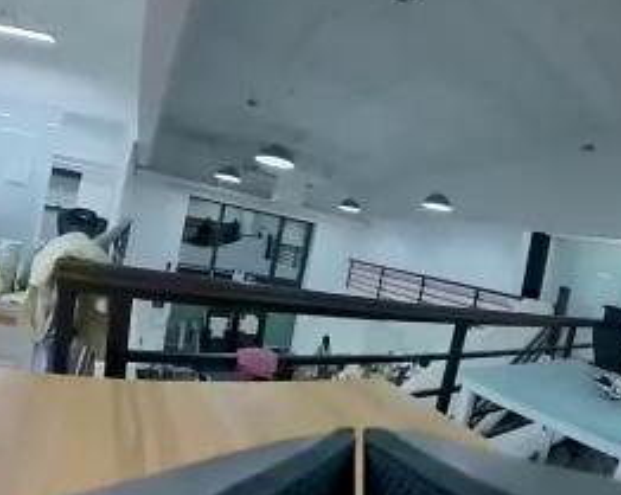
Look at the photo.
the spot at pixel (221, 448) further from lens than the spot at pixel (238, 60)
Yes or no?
No

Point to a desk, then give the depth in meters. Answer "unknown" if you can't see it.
(69, 439), 0.53 meters

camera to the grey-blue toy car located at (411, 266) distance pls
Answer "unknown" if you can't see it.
unknown

